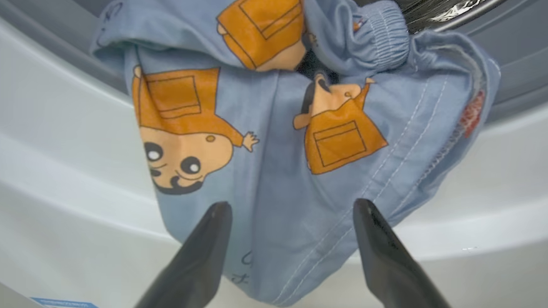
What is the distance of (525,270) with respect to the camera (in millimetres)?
171

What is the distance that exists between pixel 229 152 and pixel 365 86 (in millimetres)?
64

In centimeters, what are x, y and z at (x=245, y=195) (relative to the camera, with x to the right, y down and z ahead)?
(-1.1, 1.7, 12.5)

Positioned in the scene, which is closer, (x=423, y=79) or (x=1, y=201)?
(x=423, y=79)

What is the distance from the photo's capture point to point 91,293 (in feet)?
0.857

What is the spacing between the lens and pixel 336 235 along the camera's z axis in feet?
0.445

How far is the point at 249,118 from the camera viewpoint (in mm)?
122

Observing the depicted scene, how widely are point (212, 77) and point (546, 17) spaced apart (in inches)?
6.19

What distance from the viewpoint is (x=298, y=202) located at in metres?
0.135

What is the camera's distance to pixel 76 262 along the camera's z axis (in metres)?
0.218

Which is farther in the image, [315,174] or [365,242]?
[315,174]

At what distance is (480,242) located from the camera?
0.165 metres

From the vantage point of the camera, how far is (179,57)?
0.400ft

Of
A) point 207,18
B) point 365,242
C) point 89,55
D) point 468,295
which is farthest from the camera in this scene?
point 468,295

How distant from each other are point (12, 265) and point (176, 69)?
0.747 ft

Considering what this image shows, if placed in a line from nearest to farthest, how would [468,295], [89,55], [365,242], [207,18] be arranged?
1. [365,242]
2. [207,18]
3. [89,55]
4. [468,295]

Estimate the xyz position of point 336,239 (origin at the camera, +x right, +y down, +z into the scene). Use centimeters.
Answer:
(2.8, 3.8, 13.6)

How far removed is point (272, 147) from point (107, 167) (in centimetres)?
9.6

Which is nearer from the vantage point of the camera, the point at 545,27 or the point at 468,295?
the point at 545,27

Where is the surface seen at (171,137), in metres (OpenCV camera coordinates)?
(-0.040, -0.007, 0.124)

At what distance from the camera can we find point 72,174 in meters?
0.174

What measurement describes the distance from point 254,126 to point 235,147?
0.011 metres

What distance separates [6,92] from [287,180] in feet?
0.433
